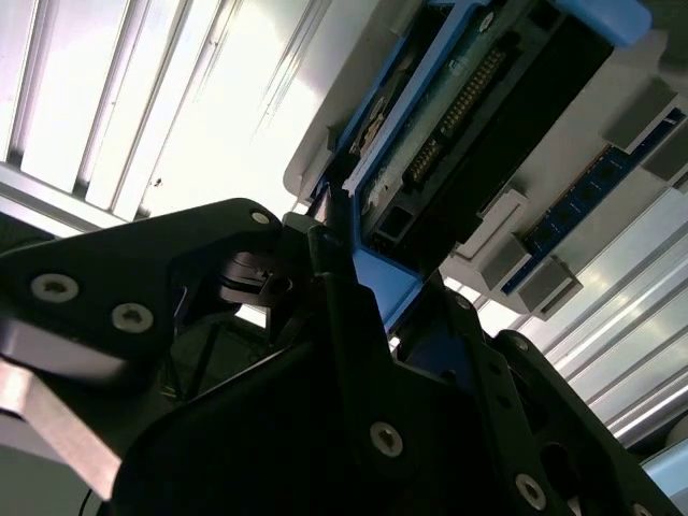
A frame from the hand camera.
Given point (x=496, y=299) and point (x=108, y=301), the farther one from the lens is point (x=496, y=299).
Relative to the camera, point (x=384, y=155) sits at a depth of 5.4 inches.
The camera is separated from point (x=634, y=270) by 12.1 inches.
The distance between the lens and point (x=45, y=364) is 2.4 inches.
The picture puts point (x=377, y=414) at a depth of 2.6 inches.
